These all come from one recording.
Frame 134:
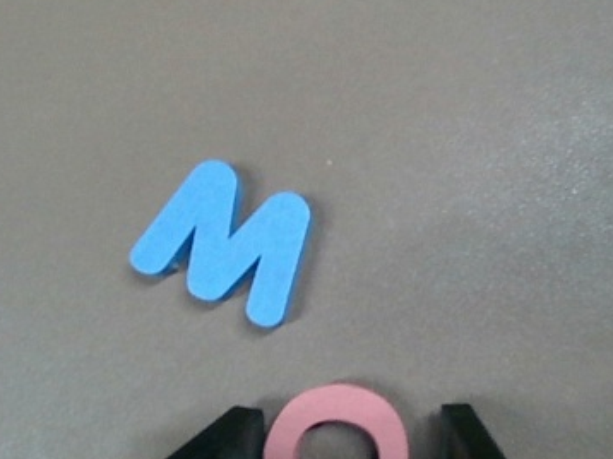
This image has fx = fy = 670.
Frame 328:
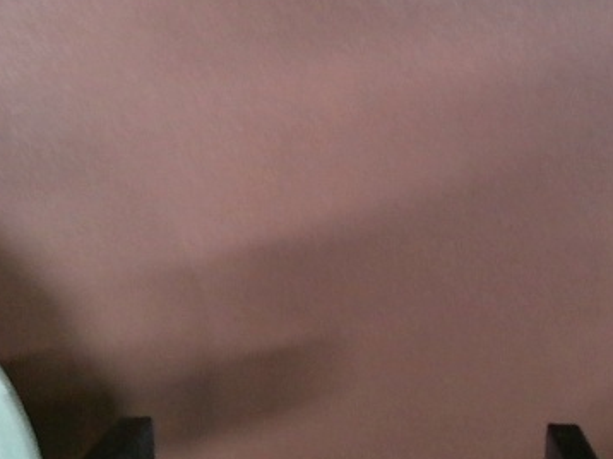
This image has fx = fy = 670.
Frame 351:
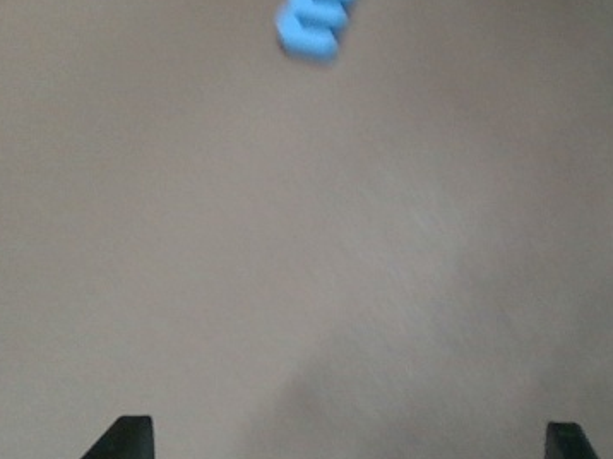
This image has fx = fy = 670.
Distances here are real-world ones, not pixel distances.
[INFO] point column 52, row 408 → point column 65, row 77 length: 124 millimetres
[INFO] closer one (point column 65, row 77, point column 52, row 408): point column 52, row 408
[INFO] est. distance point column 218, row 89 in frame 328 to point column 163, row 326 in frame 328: 75 millimetres
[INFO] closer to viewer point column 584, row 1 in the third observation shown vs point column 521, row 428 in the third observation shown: point column 521, row 428 in the third observation shown
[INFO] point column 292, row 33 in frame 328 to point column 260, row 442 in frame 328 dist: 134 millimetres
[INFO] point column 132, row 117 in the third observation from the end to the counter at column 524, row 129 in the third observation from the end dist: 101 millimetres
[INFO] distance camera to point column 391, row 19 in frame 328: 196 millimetres
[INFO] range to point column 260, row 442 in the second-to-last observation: 230 millimetres
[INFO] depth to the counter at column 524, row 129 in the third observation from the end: 167 millimetres
